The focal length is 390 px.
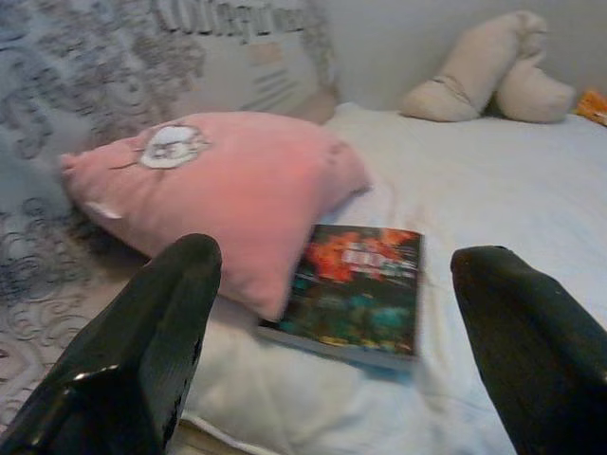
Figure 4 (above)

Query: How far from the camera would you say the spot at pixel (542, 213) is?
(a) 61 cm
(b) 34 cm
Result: a
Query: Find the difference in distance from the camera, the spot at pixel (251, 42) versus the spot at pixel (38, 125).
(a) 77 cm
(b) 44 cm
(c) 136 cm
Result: b
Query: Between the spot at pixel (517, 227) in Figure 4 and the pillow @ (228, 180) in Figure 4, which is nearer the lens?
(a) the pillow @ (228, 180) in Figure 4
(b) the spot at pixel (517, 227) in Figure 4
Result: a
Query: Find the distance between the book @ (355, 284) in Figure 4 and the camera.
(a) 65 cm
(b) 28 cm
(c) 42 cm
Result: c
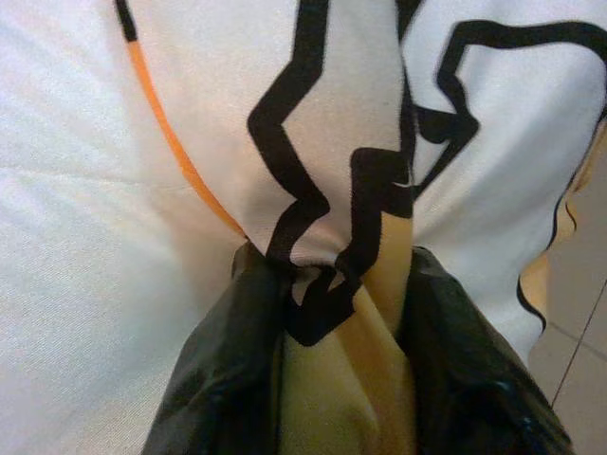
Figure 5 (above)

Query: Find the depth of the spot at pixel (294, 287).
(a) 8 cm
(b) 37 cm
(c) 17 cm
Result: a
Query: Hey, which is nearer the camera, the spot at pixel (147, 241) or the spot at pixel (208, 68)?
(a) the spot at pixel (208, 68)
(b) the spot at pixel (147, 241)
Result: a
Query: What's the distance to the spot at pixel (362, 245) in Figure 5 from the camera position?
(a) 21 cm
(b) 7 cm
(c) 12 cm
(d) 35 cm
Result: b
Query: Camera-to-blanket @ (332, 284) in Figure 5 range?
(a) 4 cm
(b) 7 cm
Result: b
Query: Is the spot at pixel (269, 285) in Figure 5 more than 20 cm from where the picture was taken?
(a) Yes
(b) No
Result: b
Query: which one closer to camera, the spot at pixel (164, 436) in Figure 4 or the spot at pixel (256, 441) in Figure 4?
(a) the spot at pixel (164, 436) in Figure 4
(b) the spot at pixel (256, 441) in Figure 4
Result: a
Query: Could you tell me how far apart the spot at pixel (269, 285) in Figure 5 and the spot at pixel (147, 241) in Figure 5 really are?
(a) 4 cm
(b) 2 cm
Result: a
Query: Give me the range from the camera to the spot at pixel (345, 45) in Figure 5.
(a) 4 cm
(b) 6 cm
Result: b
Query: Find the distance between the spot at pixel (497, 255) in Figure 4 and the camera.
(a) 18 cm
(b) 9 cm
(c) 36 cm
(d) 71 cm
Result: b
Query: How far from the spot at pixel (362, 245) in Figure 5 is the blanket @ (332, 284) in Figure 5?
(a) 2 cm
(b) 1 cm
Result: b
